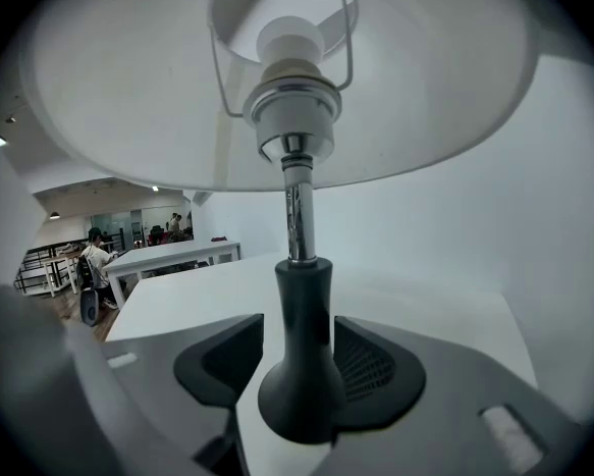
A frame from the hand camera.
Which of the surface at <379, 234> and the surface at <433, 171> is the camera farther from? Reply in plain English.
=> Depth comparison of the surface at <379, 234> and the surface at <433, 171>: the farther is the surface at <379, 234>.
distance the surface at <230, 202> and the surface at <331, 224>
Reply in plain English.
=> Measured in 3D, the distance from the surface at <230, 202> to the surface at <331, 224> is 102.7 cm.
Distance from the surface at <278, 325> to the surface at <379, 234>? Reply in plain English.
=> From the surface at <379, 234> to the surface at <278, 325> it is 30.5 cm.
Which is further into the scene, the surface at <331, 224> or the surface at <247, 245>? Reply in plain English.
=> Of the surface at <331, 224> and the surface at <247, 245>, the one sitting further away is the surface at <247, 245>.
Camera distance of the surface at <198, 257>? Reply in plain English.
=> In camera coordinates, the surface at <198, 257> has a depth of 95.6 cm.
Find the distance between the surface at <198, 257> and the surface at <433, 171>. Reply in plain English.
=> Going straight from the surface at <198, 257> to the surface at <433, 171> covers 123.0 cm.
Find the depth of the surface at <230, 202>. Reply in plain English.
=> The surface at <230, 202> appears at a camera distance of 121.3 cm.
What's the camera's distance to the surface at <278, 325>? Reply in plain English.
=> The camera sees the surface at <278, 325> at a depth of 21.1 cm.
